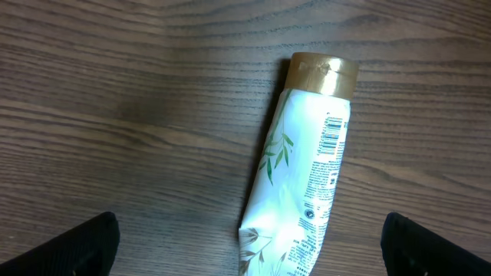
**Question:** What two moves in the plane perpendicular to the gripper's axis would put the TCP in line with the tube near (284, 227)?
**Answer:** right: 2.9 centimeters and down: 7.4 centimeters

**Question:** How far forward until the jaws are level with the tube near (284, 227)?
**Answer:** 7.2 centimeters

